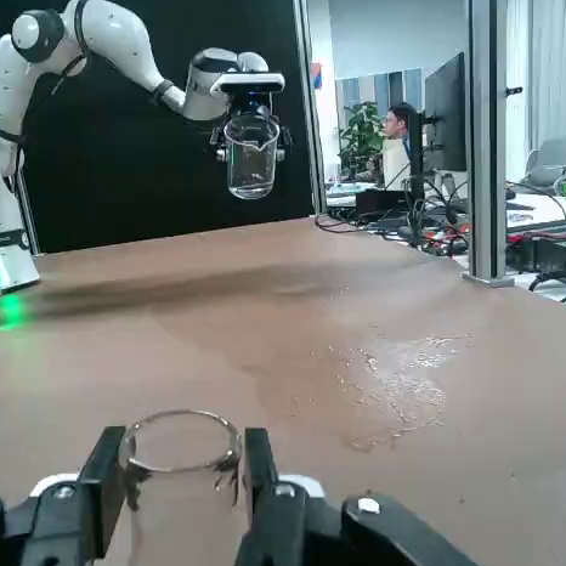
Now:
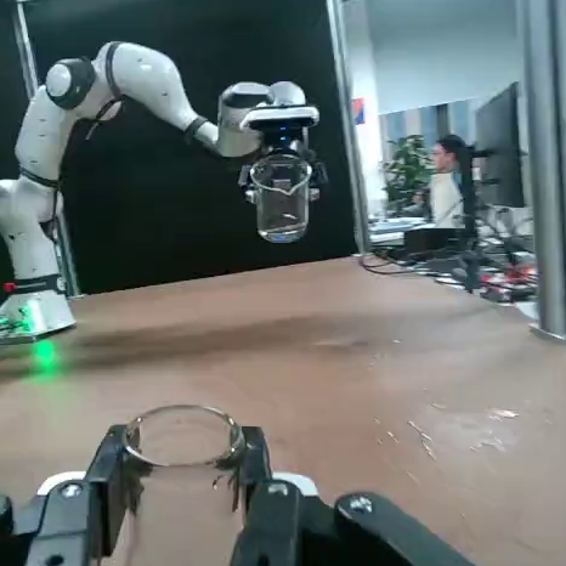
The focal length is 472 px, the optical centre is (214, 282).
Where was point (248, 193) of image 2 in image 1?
[219, 152]
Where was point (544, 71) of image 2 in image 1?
[483, 42]
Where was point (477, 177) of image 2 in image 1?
[425, 144]
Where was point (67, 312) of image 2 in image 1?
[32, 268]
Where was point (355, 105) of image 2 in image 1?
[313, 69]
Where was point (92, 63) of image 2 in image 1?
[61, 17]
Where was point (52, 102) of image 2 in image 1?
[18, 54]
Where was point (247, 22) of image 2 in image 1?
out of view
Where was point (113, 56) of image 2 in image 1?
[83, 10]
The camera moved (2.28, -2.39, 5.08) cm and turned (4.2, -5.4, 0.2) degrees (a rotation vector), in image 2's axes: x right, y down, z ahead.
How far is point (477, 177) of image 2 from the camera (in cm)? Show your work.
Same point in image 1: (425, 144)
Lens distortion: small
Without the rotation = (425, 144) rotated by (-4.2, 5.4, -0.2) degrees = (476, 174)
Disparity in y = 174 - 177 = -3 px, too small to triangulate
Estimated depth ≈ 147.7 cm
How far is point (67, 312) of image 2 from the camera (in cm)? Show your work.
Same point in image 1: (32, 268)
Lens distortion: small
Without the rotation = (32, 268) rotated by (-4.2, 5.4, -0.2) degrees = (81, 303)
Disparity in x = 81 - 67 = 14 px
Pixels from centre = 81 - 214 = -133 px
Depth = (focal length * move right - pixels from centre * move ahead) / disparity = (472 * 2.28 - (-133) * 5.08) / 14 = (1076.16 - (-675.64)) / 14 = 1751.8 / 14 = 125.1 cm
